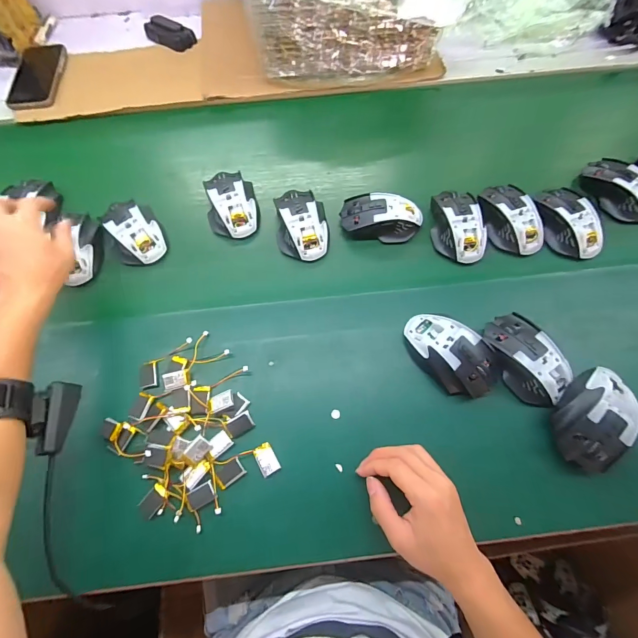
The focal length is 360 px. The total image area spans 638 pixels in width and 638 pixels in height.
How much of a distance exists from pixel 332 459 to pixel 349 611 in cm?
17.4

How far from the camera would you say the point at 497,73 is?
0.658m

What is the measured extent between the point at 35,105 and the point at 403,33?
2.102 ft

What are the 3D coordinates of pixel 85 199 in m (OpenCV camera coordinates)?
(-0.441, -0.226, 0.673)

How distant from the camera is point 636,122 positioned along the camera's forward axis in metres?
0.974

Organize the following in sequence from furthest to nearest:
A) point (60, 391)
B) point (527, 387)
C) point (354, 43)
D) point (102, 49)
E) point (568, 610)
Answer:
point (568, 610) → point (102, 49) → point (354, 43) → point (527, 387) → point (60, 391)

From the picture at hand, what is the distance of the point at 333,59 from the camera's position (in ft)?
1.953

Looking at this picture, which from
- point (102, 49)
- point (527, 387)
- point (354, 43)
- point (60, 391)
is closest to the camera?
point (60, 391)

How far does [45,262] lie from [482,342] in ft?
1.606

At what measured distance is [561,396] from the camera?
1.351 feet

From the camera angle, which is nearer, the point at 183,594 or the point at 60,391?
the point at 60,391

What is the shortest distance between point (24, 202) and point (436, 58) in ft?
2.249

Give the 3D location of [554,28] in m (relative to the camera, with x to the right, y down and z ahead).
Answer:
(0.443, -0.547, 0.671)

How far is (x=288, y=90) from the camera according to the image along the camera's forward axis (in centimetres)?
63.0

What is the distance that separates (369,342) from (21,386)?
1.181 feet

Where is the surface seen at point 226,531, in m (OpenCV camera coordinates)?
(-0.098, 0.225, 0.378)

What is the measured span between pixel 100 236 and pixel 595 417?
0.660m

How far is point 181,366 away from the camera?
0.441m

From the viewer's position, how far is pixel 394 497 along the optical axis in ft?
1.166

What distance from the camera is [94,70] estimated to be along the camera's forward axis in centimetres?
66.3

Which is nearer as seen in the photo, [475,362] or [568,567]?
[475,362]

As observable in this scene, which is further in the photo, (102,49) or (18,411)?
(102,49)

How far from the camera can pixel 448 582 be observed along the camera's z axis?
32.3cm
